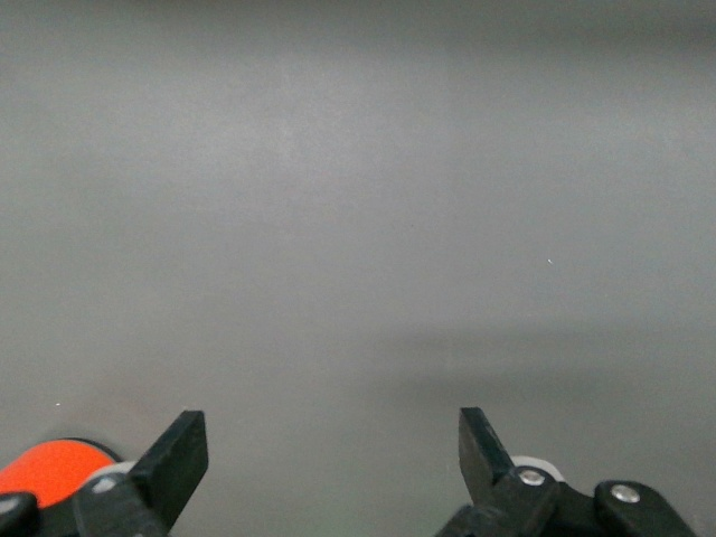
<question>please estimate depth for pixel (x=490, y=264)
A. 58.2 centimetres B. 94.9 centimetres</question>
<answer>A</answer>
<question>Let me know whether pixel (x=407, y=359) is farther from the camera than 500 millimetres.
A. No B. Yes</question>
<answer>B</answer>
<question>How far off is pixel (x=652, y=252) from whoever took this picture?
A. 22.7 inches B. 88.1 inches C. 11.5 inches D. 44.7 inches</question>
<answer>A</answer>
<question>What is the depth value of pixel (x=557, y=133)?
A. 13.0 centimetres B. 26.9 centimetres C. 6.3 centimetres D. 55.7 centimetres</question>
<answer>D</answer>
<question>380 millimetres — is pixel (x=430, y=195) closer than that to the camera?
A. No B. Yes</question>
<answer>A</answer>
